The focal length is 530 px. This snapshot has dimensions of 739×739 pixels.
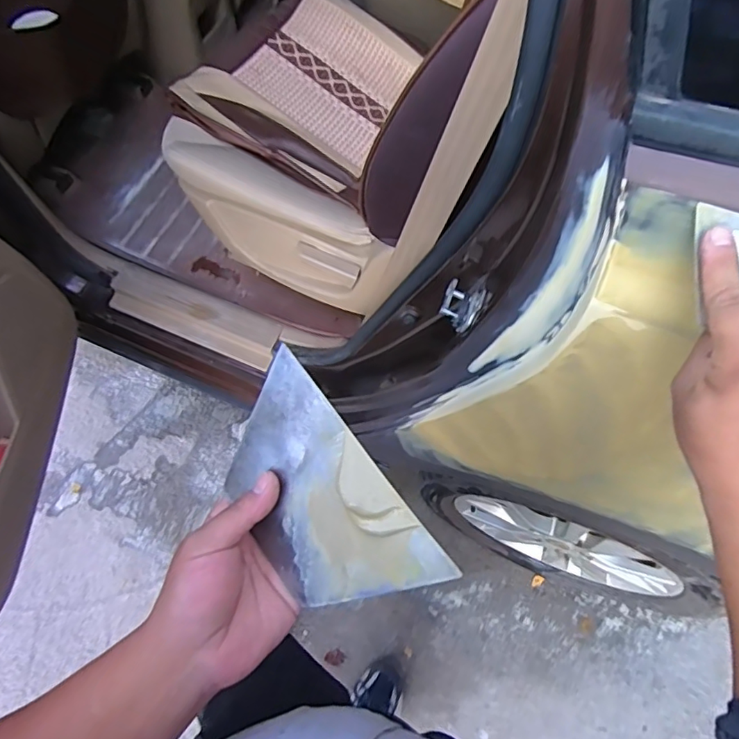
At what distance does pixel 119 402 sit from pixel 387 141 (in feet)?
3.977

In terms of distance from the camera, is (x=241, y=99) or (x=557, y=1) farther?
(x=241, y=99)

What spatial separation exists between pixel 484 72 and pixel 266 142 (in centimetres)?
53.9

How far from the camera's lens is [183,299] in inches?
46.87

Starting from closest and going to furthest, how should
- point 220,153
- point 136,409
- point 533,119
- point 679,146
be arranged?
point 679,146
point 533,119
point 220,153
point 136,409

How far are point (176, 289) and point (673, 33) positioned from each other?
1093 millimetres

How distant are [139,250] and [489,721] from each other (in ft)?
4.472

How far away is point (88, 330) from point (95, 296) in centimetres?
10.3

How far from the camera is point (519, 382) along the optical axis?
512 mm

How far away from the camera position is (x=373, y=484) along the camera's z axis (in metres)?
0.329

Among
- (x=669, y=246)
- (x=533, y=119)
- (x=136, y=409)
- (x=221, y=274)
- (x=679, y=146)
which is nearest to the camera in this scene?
(x=679, y=146)

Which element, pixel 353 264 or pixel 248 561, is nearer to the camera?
pixel 248 561

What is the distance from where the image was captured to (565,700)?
1.203 metres

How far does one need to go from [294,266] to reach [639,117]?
0.753 metres

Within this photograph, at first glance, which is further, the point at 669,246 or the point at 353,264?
the point at 353,264

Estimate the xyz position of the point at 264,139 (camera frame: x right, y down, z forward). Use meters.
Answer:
(-0.185, -0.404, 0.934)

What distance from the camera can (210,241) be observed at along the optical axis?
128.7 centimetres

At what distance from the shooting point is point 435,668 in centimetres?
122.8

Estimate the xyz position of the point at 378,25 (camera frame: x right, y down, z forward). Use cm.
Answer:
(1.8, -67.5, 104.1)

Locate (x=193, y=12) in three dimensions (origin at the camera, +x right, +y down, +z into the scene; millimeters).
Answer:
(-437, -887, 1317)

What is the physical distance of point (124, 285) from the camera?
3.965 ft

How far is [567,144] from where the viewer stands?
0.389 metres

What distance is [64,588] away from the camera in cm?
133.7
